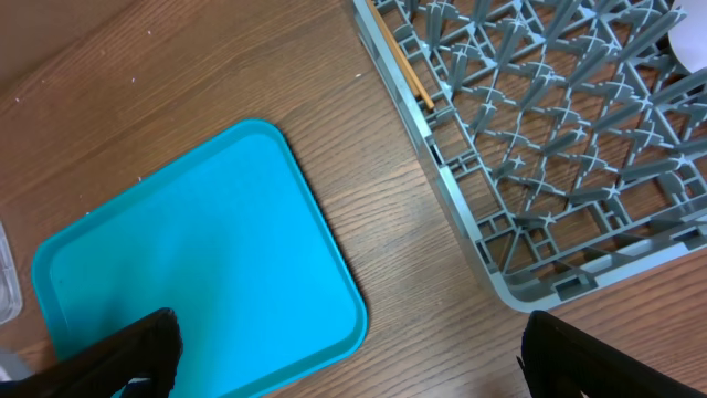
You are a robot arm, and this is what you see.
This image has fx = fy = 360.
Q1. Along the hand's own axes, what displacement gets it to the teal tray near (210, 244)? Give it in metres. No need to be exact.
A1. 0.18 left; 0.17 down; 0.31 forward

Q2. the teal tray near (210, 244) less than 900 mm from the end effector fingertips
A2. yes

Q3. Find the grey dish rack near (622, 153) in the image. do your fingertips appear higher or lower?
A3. lower

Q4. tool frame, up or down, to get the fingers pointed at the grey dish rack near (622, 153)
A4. down

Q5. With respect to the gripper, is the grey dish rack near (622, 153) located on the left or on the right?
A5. right

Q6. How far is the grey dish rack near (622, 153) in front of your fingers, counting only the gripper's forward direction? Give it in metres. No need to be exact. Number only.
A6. 0.27

